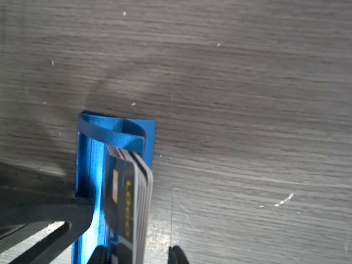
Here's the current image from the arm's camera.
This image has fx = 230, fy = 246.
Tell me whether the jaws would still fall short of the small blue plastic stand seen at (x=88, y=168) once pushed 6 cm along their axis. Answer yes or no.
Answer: No.
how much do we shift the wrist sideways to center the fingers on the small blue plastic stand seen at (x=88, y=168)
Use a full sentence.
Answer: Centering the tool tip on the small blue plastic stand seen at (x=88, y=168) calls for a sideways translation of 3.4 cm left.
